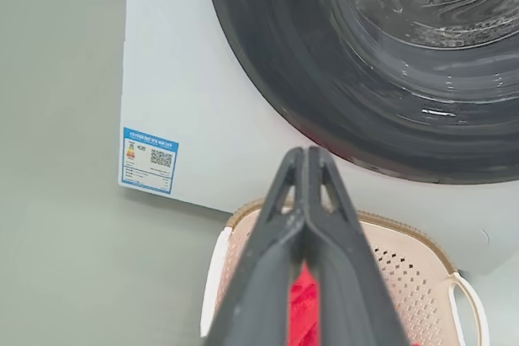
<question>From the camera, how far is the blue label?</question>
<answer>Depth: 557 millimeters.</answer>
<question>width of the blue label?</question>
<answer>Best guess: 74 millimeters.</answer>
